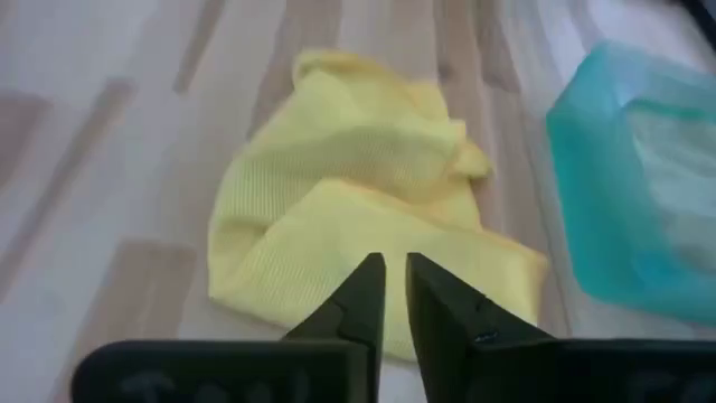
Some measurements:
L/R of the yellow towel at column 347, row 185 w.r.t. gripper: Left
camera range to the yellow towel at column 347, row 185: 203 millimetres
